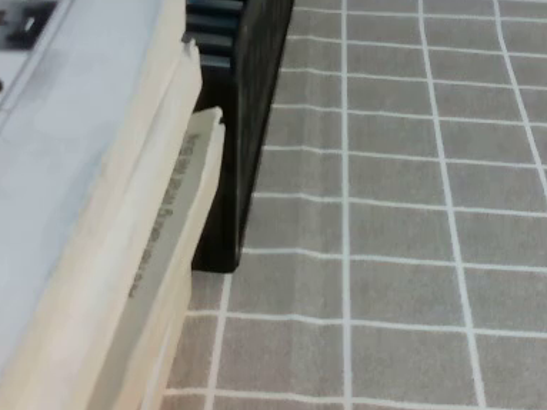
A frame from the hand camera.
> i need the depth for the point at [159, 137]
No need to be exact.
24 centimetres.
> Looking at this photo, what's the depth of the point at [182, 179]? No need to be exact.
25 centimetres.
> Please report the distance between the lens and the point at [426, 99]. No need to be exact.
47 centimetres.
